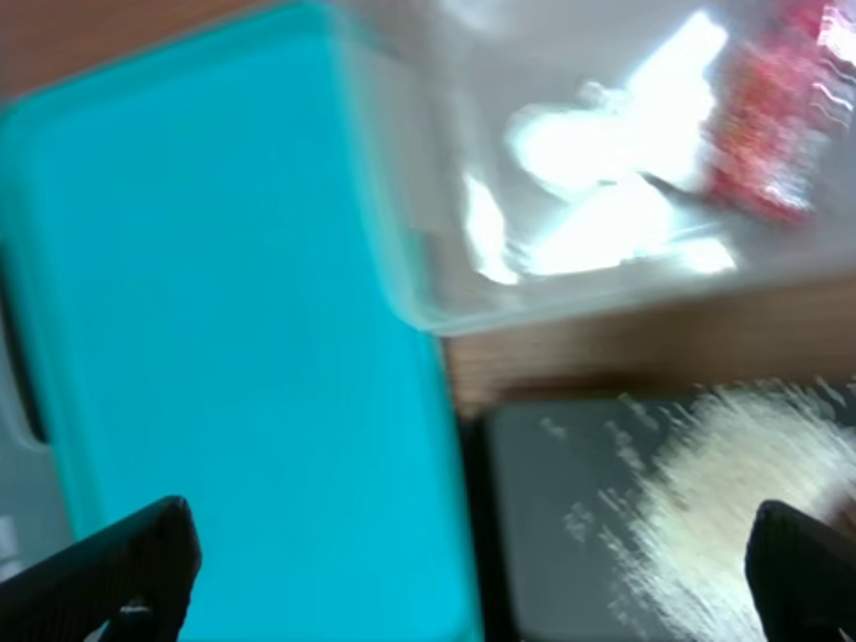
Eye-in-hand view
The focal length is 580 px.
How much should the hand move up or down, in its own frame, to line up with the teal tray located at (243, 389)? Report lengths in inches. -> It's 5.1 inches down in the gripper's frame.
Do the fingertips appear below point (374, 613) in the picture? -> No.
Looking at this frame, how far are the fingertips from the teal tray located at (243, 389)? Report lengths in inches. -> 12.8 inches in a straight line.
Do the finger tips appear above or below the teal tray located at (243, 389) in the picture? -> In the picture, the finger tips are below the teal tray located at (243, 389).
